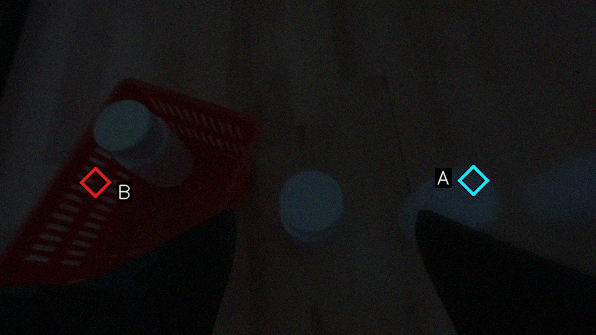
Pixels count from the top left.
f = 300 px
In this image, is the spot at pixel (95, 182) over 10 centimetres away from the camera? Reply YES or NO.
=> YES
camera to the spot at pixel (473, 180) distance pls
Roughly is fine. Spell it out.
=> seventeen centimetres
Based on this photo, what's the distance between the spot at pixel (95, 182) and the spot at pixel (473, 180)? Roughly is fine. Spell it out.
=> twenty-five centimetres
